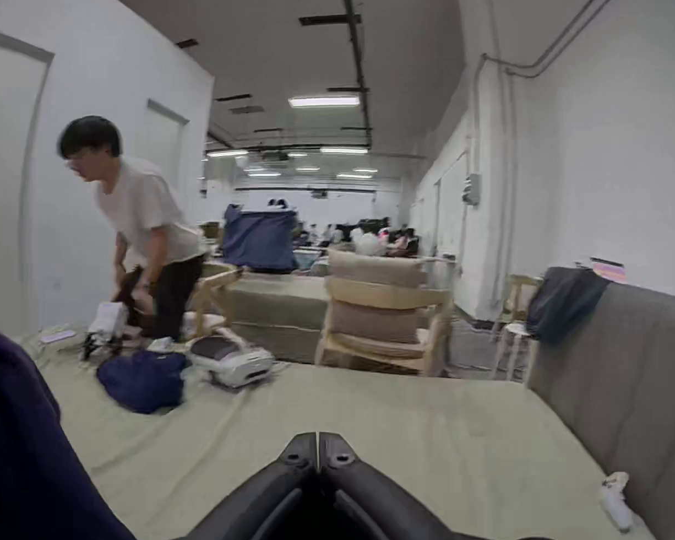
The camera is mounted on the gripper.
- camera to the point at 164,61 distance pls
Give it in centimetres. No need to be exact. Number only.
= 254
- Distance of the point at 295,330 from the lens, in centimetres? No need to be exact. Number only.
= 202
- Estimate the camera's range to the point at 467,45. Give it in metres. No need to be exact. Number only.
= 3.73
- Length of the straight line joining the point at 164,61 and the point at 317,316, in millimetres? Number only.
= 3095
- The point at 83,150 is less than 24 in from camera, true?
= No.
